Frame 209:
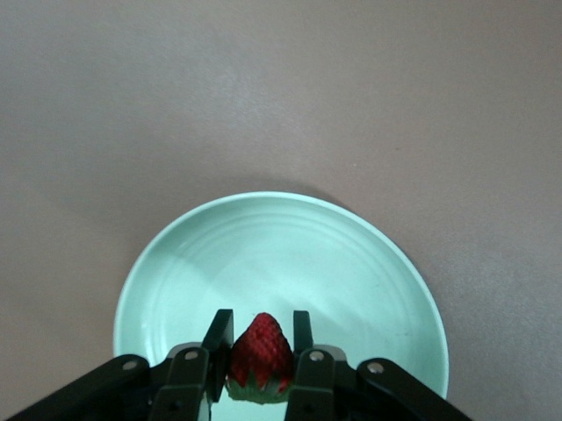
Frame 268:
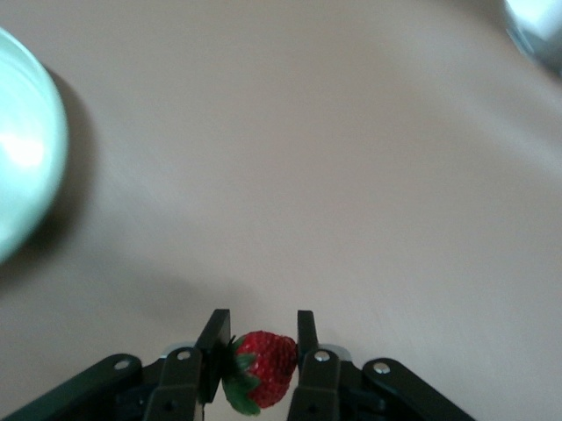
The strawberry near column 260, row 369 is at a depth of 135 mm.
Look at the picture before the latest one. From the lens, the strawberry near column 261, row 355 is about 135 mm away.
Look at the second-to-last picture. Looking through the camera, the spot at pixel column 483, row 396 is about 207 mm away.
